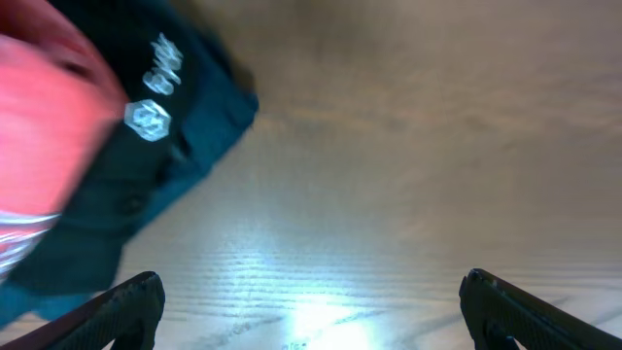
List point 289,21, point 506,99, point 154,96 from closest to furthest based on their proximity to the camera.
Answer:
1. point 154,96
2. point 289,21
3. point 506,99

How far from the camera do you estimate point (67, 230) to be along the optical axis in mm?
181

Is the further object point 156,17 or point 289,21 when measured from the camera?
point 289,21

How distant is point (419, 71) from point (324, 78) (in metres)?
0.09

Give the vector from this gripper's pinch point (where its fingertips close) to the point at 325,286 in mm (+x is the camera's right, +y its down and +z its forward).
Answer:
(12, 75, 215)

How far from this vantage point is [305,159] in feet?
0.99

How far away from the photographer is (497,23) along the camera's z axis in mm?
312

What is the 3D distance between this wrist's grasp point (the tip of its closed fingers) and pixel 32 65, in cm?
12.5

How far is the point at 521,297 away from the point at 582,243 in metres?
0.36

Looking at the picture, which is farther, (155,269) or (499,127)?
(499,127)

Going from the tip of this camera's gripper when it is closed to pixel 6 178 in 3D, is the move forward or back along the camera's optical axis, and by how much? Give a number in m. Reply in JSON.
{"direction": "forward", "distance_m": 0.034}

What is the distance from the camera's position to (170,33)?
19.3 centimetres

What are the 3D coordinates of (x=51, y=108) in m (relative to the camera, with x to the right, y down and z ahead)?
(-0.101, -0.026, 0.120)

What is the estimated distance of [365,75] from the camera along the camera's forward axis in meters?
0.30

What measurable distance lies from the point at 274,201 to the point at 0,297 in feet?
0.67

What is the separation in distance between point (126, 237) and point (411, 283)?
259 mm

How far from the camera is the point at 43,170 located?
134 millimetres

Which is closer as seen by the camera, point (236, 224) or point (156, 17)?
point (156, 17)

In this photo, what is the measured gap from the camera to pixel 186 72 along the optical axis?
196 millimetres

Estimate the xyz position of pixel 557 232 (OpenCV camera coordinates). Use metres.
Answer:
(0.259, 0.061, 0.332)

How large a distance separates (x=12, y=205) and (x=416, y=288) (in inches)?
12.43

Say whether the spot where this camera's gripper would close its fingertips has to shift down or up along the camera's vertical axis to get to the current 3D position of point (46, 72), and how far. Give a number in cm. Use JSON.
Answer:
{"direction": "up", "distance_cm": 7.1}

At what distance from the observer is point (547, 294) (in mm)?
335

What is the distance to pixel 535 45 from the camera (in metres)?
0.32

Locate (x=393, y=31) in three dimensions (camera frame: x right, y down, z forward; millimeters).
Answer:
(76, -139, 302)

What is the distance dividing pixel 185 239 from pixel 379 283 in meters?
0.19

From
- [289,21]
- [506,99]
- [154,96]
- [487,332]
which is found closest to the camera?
[487,332]
